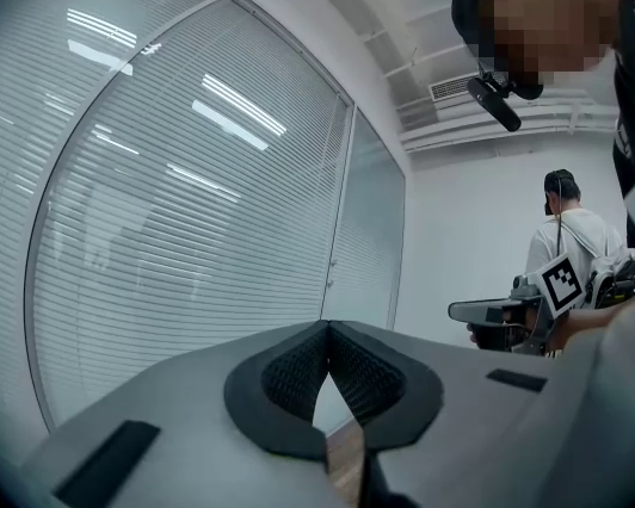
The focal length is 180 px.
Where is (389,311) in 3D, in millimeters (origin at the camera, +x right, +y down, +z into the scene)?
(653, 542, 1562)

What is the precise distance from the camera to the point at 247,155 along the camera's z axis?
23.15 inches

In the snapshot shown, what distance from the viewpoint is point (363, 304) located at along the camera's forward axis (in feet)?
3.96

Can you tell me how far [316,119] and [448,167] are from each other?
1963mm

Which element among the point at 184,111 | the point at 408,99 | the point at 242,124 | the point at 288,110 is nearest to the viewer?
the point at 184,111

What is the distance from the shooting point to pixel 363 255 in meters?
1.18

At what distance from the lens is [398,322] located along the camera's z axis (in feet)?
5.76

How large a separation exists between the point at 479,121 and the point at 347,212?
1.86 m

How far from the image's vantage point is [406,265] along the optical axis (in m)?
1.79

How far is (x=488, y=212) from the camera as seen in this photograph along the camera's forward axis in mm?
1436

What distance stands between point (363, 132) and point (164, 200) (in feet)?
4.40

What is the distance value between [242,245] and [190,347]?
38.3 centimetres

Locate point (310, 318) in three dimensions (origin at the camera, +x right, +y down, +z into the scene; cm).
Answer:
(-3.3, 31.1, 84.7)

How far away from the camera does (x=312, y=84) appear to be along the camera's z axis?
777mm

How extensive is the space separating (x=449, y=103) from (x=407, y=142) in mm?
666

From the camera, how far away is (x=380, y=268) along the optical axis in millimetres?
1367

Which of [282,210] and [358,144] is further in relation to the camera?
[358,144]

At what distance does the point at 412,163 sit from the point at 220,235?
252.5 centimetres

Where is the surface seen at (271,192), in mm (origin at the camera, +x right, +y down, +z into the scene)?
(-184, -240, 676)

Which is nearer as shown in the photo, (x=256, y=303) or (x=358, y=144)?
(x=256, y=303)

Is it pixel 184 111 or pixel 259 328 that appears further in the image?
pixel 259 328

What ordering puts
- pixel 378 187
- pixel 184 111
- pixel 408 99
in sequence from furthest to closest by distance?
pixel 408 99 > pixel 378 187 > pixel 184 111

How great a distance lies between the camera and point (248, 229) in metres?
0.62
